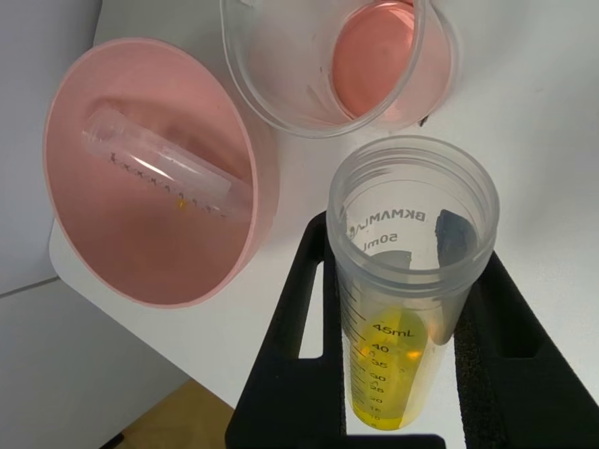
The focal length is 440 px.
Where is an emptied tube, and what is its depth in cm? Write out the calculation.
Position in the image: (164, 172)
Endpoints: (159, 185), (180, 147)
Size in pixels = √((180 − 159)² + (185 − 147)²) = 43 px
True size ≈ 2.8 cm
Depth = focal length × true size / size in pixels = 440 × 2.8 / 43 = 28.7 cm
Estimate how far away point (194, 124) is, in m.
0.297
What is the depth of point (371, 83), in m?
0.261
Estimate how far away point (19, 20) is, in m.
0.273
